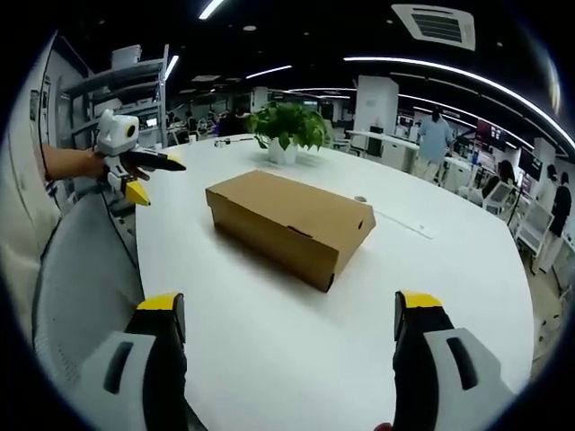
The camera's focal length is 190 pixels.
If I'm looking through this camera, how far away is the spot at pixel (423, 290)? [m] approx. 0.255 metres
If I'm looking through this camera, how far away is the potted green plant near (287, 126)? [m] approx. 0.722 metres
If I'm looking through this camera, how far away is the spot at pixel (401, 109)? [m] approx. 4.872 metres
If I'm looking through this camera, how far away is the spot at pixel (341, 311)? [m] approx. 0.238 metres
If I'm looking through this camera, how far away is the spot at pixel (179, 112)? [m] approx. 5.053 metres
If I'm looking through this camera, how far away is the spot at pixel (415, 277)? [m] approx. 0.283 metres
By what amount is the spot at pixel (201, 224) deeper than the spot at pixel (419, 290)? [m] approx. 0.160 metres
